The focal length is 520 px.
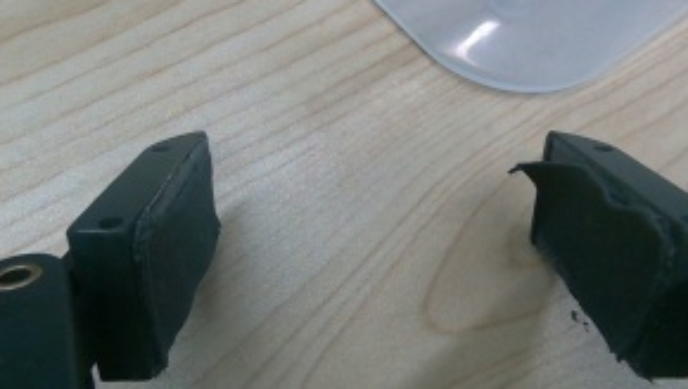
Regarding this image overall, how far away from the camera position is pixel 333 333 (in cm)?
10.1

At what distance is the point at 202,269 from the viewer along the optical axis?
0.318 feet

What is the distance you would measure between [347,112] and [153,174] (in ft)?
0.173

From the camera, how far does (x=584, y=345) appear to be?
10.1cm

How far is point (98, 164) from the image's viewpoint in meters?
0.115

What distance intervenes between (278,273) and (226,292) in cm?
1.1

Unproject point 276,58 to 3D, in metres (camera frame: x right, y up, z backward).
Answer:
(-0.017, 0.034, -0.127)

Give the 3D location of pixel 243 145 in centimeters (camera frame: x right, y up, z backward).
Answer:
(-2.3, 1.1, -11.7)

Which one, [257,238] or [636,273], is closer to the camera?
[636,273]

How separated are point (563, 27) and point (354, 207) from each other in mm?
74

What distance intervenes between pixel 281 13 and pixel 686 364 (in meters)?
0.113

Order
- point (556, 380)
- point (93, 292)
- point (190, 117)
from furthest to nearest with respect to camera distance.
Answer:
point (190, 117) → point (556, 380) → point (93, 292)

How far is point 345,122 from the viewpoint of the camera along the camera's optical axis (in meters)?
0.120

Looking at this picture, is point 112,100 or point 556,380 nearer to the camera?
point 556,380

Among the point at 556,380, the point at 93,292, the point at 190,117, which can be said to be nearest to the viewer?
the point at 93,292

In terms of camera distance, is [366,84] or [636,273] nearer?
[636,273]

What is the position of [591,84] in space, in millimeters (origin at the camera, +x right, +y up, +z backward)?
(61, 27, -126)

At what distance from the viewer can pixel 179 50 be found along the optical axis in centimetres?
12.7

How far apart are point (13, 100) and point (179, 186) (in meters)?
0.070

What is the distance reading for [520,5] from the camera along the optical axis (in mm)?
134

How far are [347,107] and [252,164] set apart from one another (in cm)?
2.6

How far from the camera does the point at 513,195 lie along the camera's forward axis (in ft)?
0.372

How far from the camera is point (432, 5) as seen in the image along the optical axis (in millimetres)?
134
